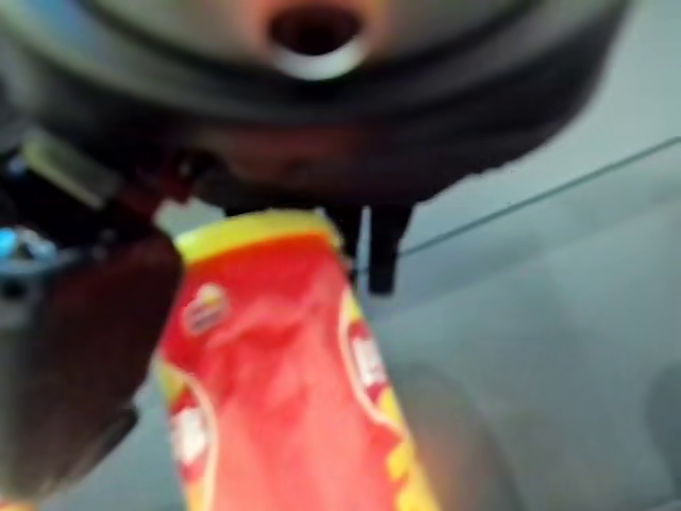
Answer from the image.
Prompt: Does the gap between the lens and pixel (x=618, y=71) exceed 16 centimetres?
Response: Yes.

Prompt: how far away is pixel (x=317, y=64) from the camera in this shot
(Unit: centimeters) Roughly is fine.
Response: 5 centimetres.

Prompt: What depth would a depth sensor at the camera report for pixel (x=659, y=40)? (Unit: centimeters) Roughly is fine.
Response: 23 centimetres.

